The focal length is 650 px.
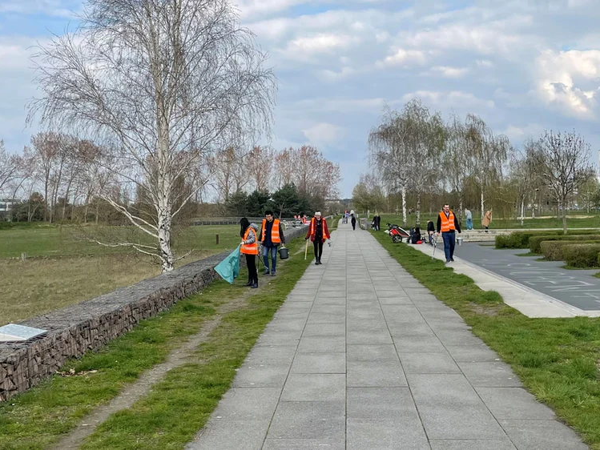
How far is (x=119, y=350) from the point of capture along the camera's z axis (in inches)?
311

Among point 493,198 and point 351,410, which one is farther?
point 493,198

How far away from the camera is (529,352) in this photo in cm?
715

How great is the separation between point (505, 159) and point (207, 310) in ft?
190

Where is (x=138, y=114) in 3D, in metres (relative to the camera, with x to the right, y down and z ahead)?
(-4.24, -2.91, 17.09)

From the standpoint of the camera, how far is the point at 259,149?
17899mm

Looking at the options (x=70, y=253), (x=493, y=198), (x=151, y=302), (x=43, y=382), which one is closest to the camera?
(x=43, y=382)

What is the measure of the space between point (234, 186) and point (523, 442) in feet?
87.7

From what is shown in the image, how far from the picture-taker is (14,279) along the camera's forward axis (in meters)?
24.5

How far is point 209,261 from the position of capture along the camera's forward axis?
1788cm

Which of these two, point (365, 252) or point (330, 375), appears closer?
point (330, 375)

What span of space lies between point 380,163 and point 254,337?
47.6 metres

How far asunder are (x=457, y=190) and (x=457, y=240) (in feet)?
89.6

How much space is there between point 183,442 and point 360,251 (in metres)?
24.2

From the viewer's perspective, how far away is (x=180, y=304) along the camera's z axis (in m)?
12.0

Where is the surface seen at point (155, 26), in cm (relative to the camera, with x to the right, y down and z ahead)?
(-387, -533, 1751)

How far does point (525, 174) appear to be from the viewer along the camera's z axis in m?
69.4

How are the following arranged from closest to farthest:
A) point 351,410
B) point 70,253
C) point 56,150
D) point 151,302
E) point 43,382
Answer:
point 351,410, point 43,382, point 151,302, point 56,150, point 70,253

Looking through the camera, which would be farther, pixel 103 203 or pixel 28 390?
pixel 103 203

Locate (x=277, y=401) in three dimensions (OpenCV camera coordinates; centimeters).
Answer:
(-20, 154, 567)

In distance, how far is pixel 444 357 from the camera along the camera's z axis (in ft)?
24.2

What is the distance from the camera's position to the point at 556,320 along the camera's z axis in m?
9.40

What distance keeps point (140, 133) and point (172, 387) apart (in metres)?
12.2
